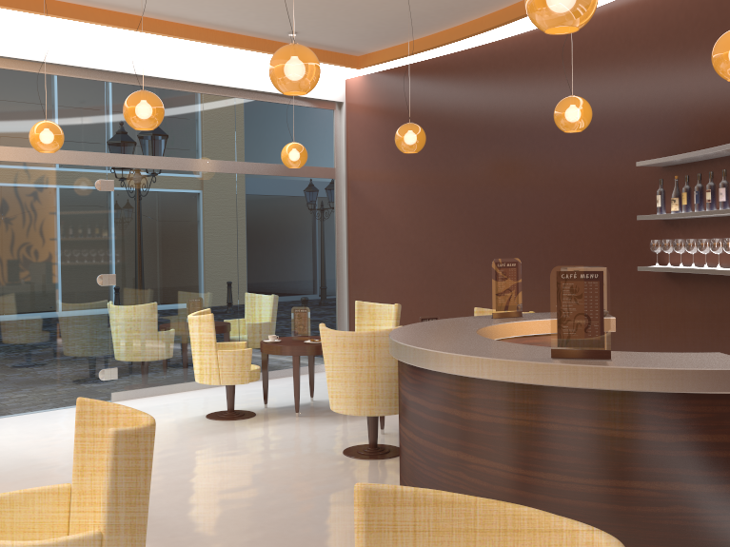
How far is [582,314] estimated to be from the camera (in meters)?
3.79

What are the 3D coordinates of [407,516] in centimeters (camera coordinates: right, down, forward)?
(11, 61, 214)

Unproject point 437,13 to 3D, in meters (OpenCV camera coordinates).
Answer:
(0.75, -2.68, 8.67)

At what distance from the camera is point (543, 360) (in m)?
3.76

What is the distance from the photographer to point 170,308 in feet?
30.8

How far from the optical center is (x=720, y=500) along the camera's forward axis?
11.5 feet

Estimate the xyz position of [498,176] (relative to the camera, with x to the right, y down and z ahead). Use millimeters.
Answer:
(1432, -1045, 9087)

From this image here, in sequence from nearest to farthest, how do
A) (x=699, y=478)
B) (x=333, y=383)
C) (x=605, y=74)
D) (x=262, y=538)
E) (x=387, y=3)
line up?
(x=699, y=478) → (x=262, y=538) → (x=333, y=383) → (x=605, y=74) → (x=387, y=3)

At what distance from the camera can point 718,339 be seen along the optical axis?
6.48 m

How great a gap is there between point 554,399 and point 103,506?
1.93 meters

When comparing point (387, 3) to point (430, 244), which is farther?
point (430, 244)

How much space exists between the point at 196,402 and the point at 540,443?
571 centimetres

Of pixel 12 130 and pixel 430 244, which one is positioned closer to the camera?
pixel 12 130

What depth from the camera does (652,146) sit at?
7219mm

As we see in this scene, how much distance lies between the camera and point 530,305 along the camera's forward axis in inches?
345

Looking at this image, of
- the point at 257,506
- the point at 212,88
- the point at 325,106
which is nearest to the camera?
the point at 257,506

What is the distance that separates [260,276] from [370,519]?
27.0ft

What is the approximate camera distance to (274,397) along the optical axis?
359 inches

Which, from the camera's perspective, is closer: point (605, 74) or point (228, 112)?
point (605, 74)

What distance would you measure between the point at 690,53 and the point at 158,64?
17.9 feet

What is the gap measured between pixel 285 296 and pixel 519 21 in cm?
428

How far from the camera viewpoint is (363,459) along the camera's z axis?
21.1 feet

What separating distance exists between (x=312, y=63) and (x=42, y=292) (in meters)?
4.91
